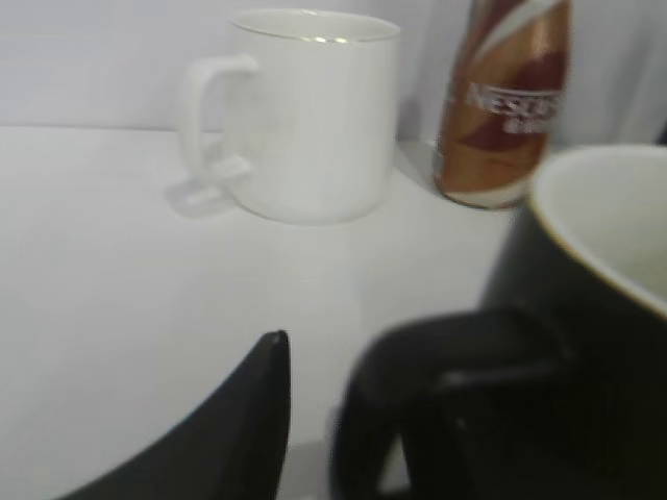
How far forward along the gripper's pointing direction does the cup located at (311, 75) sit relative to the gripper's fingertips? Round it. About 13 cm.
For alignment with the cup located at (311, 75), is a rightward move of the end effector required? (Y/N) N.
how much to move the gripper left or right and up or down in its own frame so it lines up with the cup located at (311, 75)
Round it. 1 cm to the left / 6 cm up.
